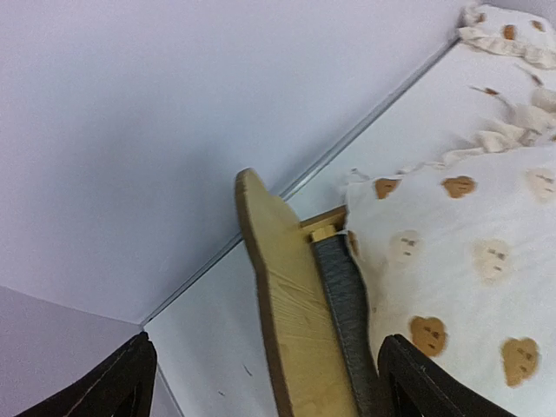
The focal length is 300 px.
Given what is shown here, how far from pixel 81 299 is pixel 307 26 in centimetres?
55.0

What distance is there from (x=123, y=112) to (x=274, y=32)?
207mm

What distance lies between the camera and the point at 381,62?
466mm

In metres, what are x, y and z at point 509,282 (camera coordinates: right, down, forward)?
(0.198, 0.066, 0.183)

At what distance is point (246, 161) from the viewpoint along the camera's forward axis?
0.443 metres

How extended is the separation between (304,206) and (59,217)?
0.377 m

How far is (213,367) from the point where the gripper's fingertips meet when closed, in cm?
40.9

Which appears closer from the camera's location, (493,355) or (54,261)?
(493,355)

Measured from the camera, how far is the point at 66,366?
316 mm

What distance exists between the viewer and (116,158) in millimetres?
319

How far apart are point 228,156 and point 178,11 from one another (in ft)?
0.701

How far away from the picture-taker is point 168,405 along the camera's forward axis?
1.368ft

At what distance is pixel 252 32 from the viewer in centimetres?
31.5

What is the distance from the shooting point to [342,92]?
1.521 ft

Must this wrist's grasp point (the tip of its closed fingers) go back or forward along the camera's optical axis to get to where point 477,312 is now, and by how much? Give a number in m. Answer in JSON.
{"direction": "forward", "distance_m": 0.094}

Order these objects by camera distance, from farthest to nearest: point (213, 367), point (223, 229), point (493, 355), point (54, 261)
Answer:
point (223, 229), point (213, 367), point (54, 261), point (493, 355)

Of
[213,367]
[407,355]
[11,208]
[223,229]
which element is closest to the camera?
[407,355]

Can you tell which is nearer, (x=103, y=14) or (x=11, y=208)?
(x=103, y=14)

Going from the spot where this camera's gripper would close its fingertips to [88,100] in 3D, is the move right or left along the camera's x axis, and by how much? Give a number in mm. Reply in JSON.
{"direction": "left", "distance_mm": 190}

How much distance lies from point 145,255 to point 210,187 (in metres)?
0.155

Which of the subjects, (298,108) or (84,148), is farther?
(298,108)

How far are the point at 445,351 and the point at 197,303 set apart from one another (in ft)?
1.347

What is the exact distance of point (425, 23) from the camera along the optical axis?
1.507 feet

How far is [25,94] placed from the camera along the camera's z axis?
0.209 metres

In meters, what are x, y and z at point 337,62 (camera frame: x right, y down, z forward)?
(0.106, -0.219, 0.418)

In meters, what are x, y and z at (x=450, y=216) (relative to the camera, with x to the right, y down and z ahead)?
(0.159, 0.012, 0.228)

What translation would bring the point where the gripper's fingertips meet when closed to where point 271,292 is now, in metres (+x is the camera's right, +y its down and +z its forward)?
(0.002, 0.007, 0.100)
